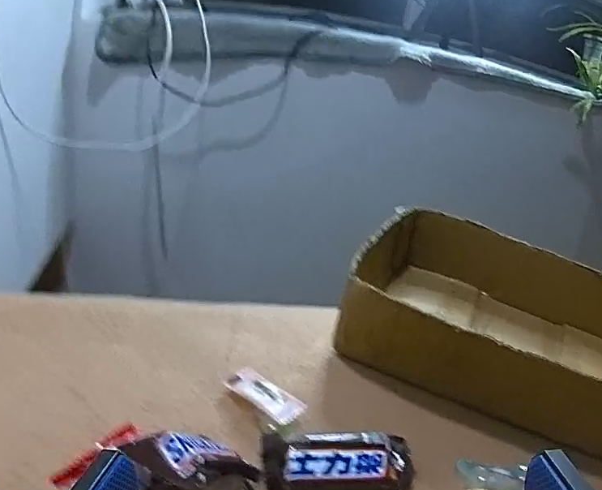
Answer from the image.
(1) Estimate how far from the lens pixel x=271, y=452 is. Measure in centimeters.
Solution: 24.0 cm, roughly.
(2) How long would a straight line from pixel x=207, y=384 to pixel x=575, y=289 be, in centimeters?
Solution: About 32.1 cm apart.
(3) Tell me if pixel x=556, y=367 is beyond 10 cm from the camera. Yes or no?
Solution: yes
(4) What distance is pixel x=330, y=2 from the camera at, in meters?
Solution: The camera is 1.364 m from pixel x=330, y=2.
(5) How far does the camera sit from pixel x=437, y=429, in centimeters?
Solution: Around 28.4 cm.
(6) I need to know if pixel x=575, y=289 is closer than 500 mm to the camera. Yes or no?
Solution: yes
